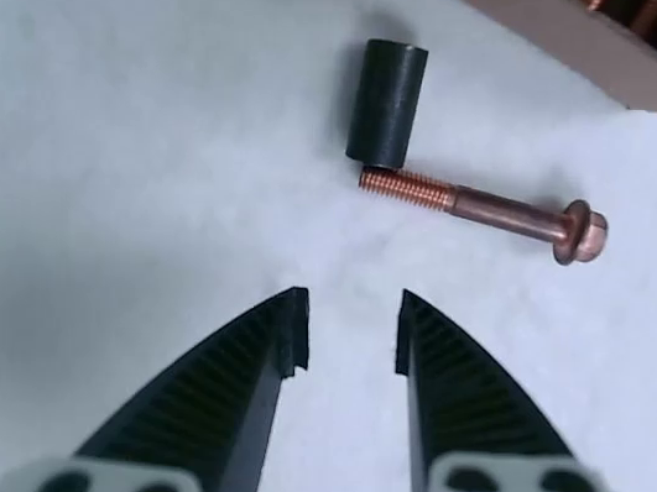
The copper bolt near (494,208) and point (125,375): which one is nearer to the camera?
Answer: The copper bolt near (494,208) is nearer.
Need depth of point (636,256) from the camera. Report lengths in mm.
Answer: Approximately 178 mm.
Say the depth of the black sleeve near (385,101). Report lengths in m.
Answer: It's roughly 0.154 m from the lens.
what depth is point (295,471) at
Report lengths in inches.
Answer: Maybe 8.0 in.
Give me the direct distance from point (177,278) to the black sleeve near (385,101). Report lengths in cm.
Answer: That's roughly 8.9 cm.
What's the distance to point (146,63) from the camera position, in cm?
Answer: The depth is 16.9 cm.
